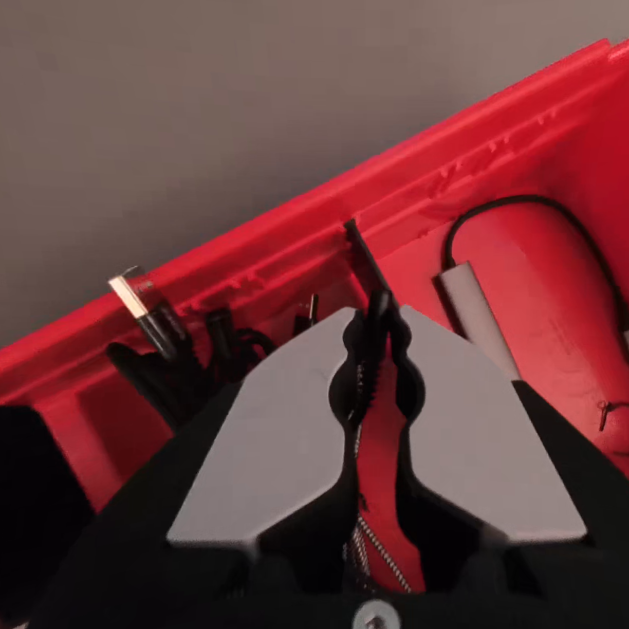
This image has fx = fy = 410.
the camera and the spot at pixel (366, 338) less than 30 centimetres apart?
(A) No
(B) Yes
(B) Yes
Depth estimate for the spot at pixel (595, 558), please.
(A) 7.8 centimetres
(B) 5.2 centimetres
(B) 5.2 centimetres
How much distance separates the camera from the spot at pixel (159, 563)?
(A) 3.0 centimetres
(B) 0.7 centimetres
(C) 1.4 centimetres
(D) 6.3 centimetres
(D) 6.3 centimetres
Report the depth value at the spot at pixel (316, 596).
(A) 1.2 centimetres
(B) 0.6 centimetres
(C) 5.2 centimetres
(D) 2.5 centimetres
(C) 5.2 centimetres
